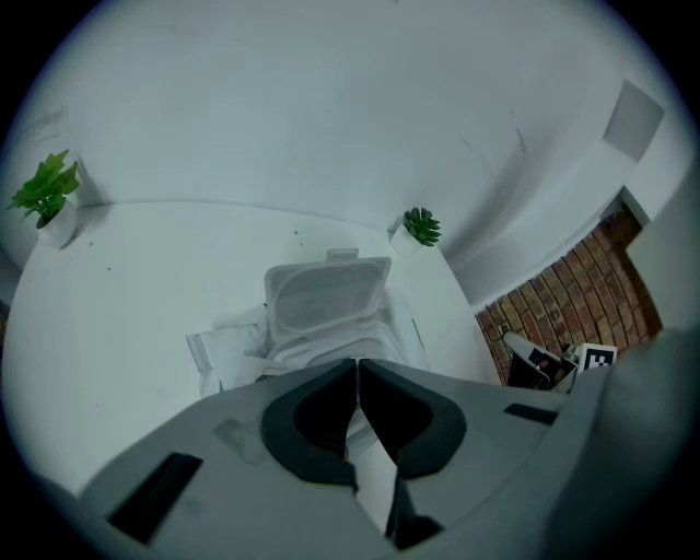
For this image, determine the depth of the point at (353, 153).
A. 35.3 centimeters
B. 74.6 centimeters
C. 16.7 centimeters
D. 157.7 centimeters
C. 16.7 centimeters
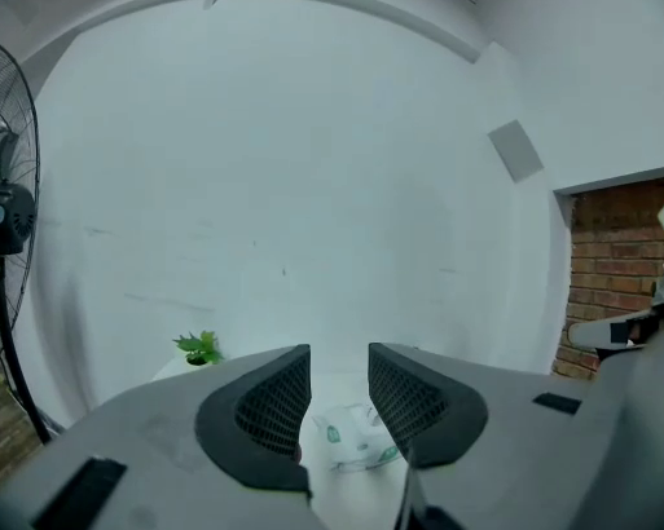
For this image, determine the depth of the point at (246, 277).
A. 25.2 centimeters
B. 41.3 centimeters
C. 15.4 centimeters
B. 41.3 centimeters
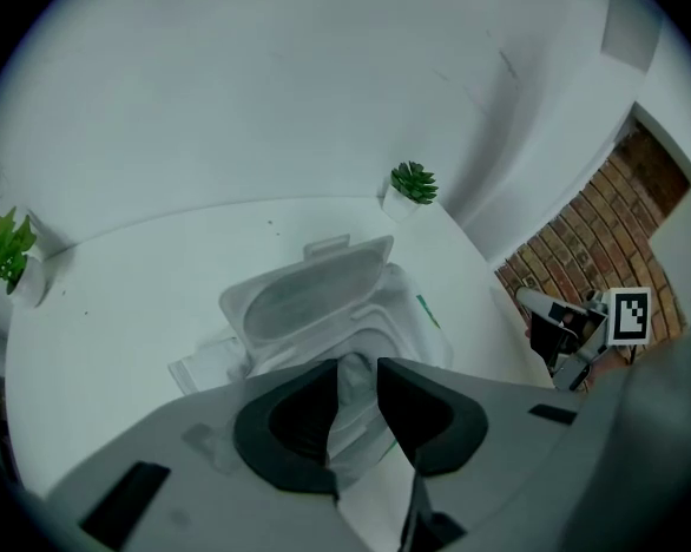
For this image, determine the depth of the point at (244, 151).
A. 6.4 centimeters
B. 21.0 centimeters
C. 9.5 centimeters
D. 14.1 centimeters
D. 14.1 centimeters
